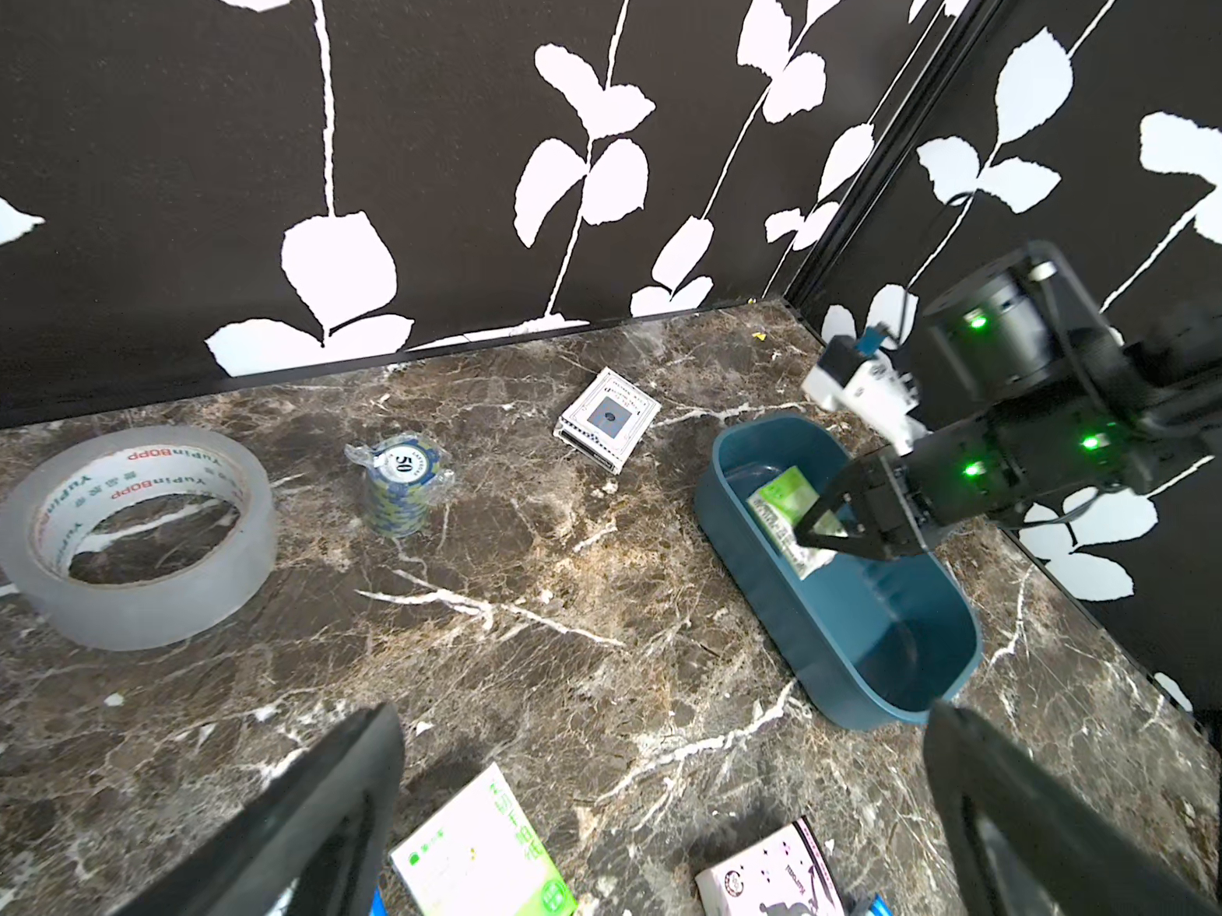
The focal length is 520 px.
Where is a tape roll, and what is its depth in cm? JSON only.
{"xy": [133, 466], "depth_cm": 28.1}
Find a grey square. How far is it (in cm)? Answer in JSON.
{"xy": [610, 415], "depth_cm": 47.2}
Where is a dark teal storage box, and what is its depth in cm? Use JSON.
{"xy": [875, 632], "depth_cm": 46.7}
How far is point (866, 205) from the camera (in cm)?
76.0
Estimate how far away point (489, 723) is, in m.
0.302
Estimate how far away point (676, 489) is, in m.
0.474
